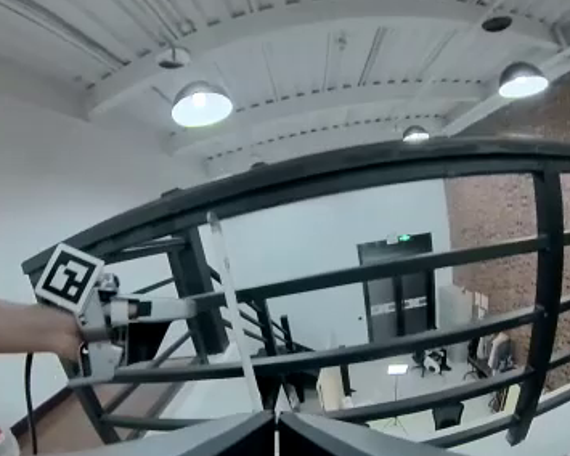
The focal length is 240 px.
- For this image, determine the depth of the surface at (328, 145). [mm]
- Depth: 5763 millimetres.
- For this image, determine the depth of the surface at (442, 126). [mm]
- Depth: 5414 millimetres.
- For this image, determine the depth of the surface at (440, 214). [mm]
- Depth: 5645 millimetres.
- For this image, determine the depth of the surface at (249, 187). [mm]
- Depth: 463 millimetres.
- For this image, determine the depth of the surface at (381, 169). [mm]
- Depth: 446 millimetres.
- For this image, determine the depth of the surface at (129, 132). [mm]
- Depth: 3198 millimetres.
